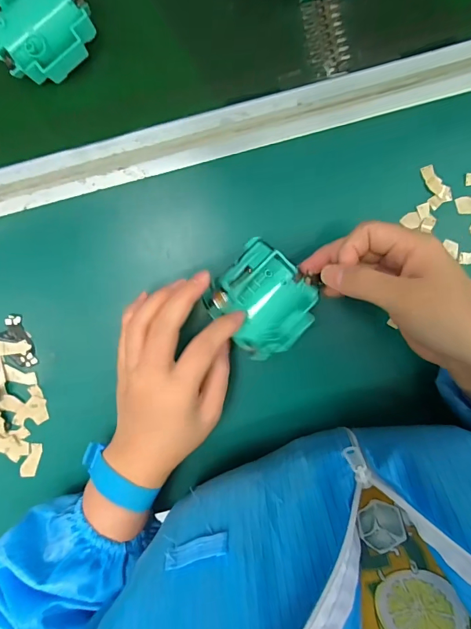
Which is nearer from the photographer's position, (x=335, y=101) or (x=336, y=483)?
(x=336, y=483)

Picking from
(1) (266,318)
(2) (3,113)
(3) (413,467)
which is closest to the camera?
(3) (413,467)

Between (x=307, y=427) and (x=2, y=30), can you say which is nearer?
(x=2, y=30)

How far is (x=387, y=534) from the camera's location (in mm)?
214

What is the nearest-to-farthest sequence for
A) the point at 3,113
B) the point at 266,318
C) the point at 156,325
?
1. the point at 156,325
2. the point at 266,318
3. the point at 3,113

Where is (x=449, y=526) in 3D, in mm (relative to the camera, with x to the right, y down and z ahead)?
(112, 111, 202)

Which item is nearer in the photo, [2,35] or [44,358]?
[2,35]

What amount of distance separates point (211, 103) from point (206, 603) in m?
0.365

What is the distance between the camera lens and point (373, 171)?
335 mm

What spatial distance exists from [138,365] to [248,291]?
3.96 inches

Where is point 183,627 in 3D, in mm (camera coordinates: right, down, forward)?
(-27, 164, 203)

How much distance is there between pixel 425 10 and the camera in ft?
1.027

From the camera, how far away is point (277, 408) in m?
0.394

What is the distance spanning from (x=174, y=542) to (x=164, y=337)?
0.130 meters

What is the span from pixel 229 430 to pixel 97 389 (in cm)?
13.5

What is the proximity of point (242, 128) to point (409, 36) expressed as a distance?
5.91 inches

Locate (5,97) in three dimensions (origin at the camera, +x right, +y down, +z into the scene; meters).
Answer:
(-0.200, -0.188, 0.348)

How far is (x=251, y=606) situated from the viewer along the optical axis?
0.650ft

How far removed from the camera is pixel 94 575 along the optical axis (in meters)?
0.287

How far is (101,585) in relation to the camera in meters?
0.286

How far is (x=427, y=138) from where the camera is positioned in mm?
327

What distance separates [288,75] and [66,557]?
0.413m

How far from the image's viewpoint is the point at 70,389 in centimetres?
36.6
